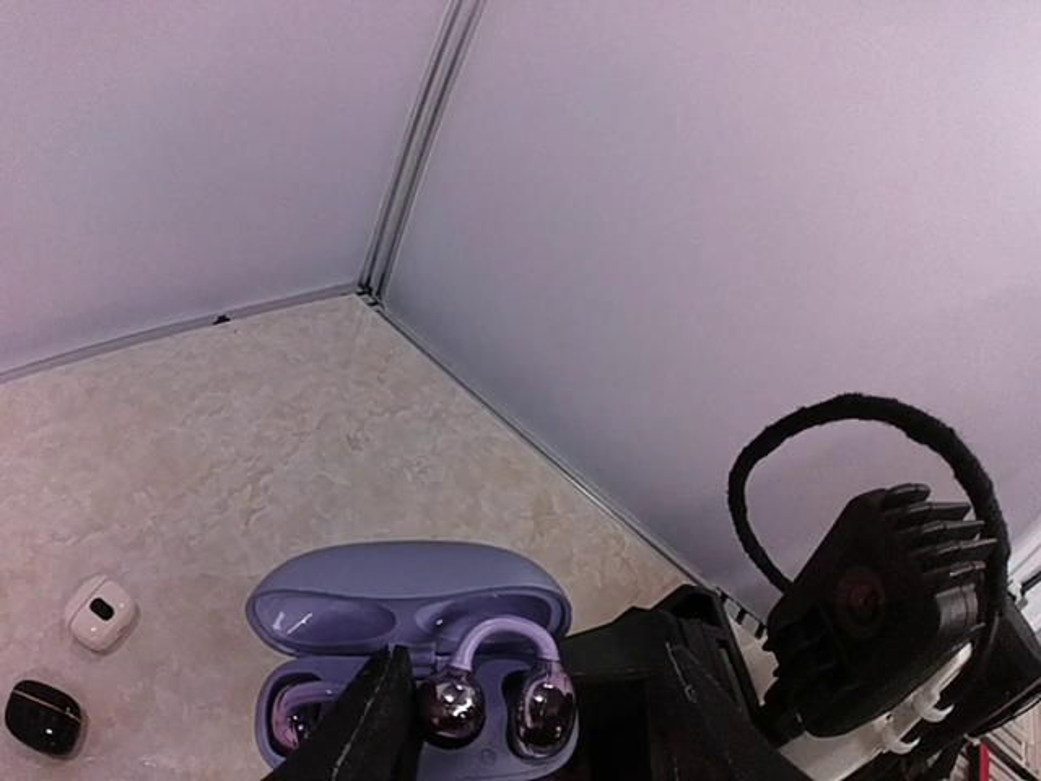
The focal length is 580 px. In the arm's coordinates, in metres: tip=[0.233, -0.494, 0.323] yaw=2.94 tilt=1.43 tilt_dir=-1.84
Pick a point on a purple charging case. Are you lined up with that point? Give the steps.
Purple charging case: at (342, 602)
Spot straight below the gripper: (526, 678)
Gap right in the picture ≈ -0.034 m
Gap up in the picture ≈ 0.009 m
Picture right, in the arm's axes = (cos(yaw), sin(yaw)) = (cos(2.94), sin(2.94)) = (-0.980, 0.200)
Picture up, in the arm's axes = (-sin(yaw), cos(yaw)) = (-0.200, -0.980)
Move = gap right × picture right + gap up × picture up = -0.034 × (-0.980, 0.200) + 0.009 × (-0.200, -0.980) = (0.032, -0.016) m
Goal = tip + move = (0.233, -0.494) + (0.032, -0.016) = (0.265, -0.510) m
Length of the move = √(0.032² + (-0.016)²) = 0.036 m
Lined up (within 0.02 m)? 0.036 ≥ 0.02, so no
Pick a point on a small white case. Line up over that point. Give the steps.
Small white case: at (100, 614)
Spot straight below the gripper: (526, 678)
Gap right in the picture ≈ -0.191 m
Gap up in the picture ≈ 0.113 m
Picture right, in the arm's axes = (cos(yaw), sin(yaw)) = (cos(2.94), sin(2.94)) = (-0.980, 0.200)
Picture up, in the arm's axes = (-sin(yaw), cos(yaw)) = (-0.200, -0.980)
Move = gap right × picture right + gap up × picture up = -0.191 × (-0.980, 0.200) + 0.113 × (-0.200, -0.980) = (0.165, -0.149) m
Goal = tip + move = (0.233, -0.494) + (0.165, -0.149) = (0.398, -0.643) m
Length of the move = √(0.165² + (-0.149)²) = 0.222 m
Lined up before the move (within 0.02 m)? 0.222 ≥ 0.02, so no
